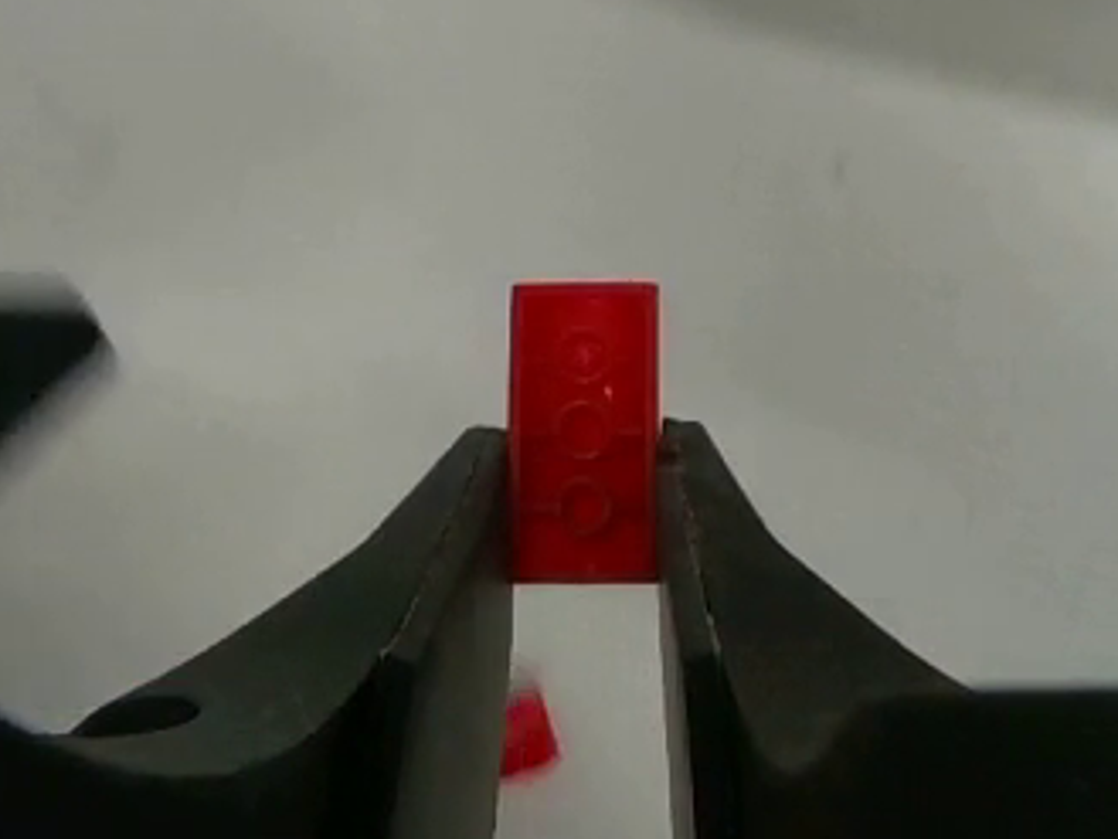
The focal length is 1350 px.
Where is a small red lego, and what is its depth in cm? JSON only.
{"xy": [579, 337], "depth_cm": 14.7}
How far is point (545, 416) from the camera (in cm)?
14.5
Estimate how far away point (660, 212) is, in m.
0.29
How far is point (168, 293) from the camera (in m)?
0.32
